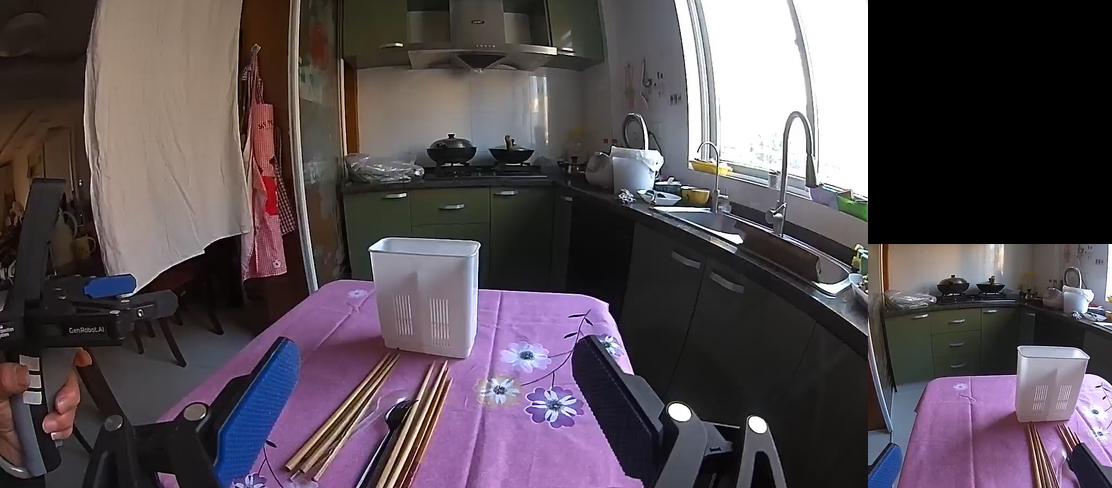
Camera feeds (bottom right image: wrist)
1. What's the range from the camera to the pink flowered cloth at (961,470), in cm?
~31.6 centimetres
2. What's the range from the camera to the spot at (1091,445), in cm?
~36.7 centimetres
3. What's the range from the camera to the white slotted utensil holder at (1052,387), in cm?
~40.1 centimetres
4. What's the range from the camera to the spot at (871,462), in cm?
~107.3 centimetres
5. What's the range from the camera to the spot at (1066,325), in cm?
~137.8 centimetres
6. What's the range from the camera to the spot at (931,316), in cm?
~172.2 centimetres
